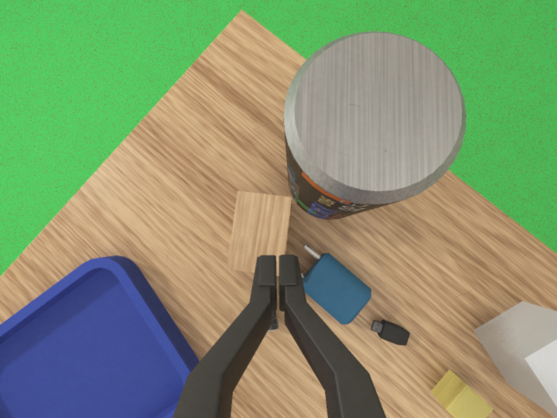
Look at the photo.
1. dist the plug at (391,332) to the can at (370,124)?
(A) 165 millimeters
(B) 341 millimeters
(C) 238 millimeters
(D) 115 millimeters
A
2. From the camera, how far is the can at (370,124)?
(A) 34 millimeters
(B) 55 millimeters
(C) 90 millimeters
C
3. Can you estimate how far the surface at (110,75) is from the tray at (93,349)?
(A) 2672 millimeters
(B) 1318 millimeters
B
